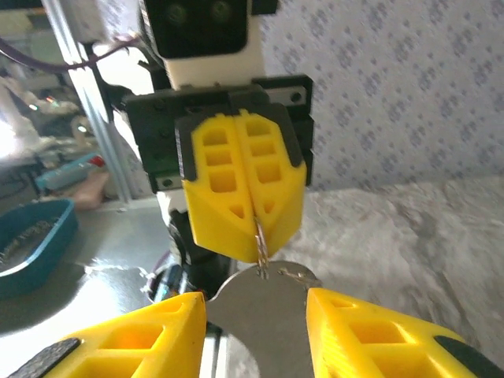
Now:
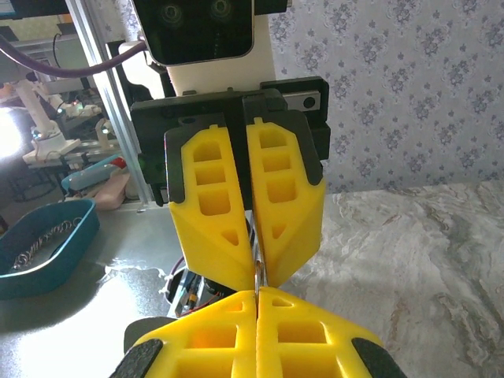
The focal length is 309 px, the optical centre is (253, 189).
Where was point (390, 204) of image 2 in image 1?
[364, 202]
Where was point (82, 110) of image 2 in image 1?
[57, 107]
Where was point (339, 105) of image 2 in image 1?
[316, 107]
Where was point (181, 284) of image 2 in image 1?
[163, 283]
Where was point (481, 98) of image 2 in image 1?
[447, 102]
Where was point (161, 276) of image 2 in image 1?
[142, 274]
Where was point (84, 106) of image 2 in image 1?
[60, 103]
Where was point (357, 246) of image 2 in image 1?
[333, 242]
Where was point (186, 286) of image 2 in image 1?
[168, 284]
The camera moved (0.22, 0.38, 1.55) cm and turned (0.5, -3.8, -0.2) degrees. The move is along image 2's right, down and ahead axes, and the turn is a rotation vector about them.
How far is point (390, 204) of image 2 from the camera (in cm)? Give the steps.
In image 1: (364, 202)
Lens distortion: small
Corrected for the turn = (364, 202) rotated by (-0.5, 3.8, 0.2) degrees = (388, 206)
Shift in x = 388 - 390 = -2 px, too small to triangulate
Depth by eye ≈ 64.0 cm
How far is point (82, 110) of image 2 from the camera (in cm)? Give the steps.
In image 1: (57, 107)
Lens distortion: small
Corrected for the turn = (57, 107) rotated by (-0.5, 3.8, 0.2) degrees = (85, 112)
Shift in x = 85 - 82 = 3 px, too small to triangulate
Depth by eye ≈ 111.7 cm
